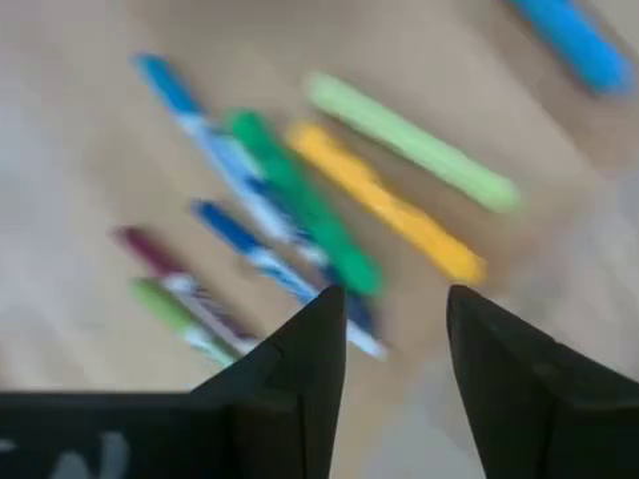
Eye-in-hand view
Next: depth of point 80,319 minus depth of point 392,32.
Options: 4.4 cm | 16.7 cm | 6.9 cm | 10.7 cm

6.9 cm

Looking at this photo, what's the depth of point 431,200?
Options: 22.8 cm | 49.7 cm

22.8 cm

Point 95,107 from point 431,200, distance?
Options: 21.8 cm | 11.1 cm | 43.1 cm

21.8 cm

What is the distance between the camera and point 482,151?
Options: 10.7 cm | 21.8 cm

21.8 cm

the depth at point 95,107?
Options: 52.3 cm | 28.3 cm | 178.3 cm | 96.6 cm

28.3 cm

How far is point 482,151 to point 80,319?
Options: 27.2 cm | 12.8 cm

27.2 cm

